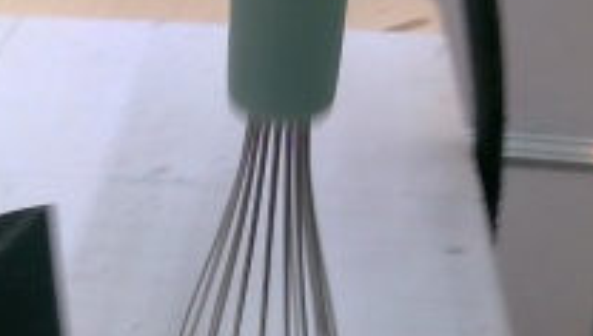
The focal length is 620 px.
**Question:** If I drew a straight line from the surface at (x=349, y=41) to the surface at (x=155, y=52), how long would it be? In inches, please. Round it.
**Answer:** 6 in.

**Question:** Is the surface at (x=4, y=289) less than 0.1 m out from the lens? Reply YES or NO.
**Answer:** YES.

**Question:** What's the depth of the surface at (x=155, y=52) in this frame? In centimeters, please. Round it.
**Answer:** 51 cm.

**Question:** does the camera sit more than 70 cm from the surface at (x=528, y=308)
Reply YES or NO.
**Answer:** YES.

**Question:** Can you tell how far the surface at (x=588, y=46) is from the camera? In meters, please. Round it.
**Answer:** 1.74 m.

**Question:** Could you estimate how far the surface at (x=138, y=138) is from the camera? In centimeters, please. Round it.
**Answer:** 43 cm.

